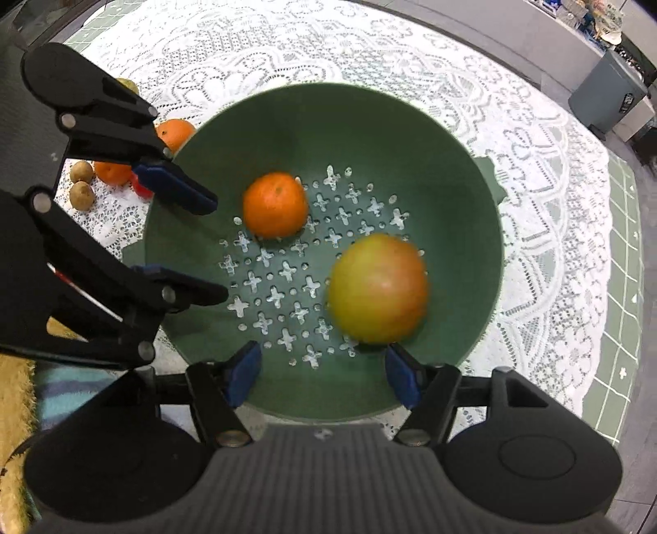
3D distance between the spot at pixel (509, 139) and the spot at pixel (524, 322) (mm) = 205
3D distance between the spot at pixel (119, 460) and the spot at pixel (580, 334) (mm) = 345
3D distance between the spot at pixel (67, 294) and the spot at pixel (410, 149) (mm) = 208
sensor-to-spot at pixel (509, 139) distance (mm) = 277
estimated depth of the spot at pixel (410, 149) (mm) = 195
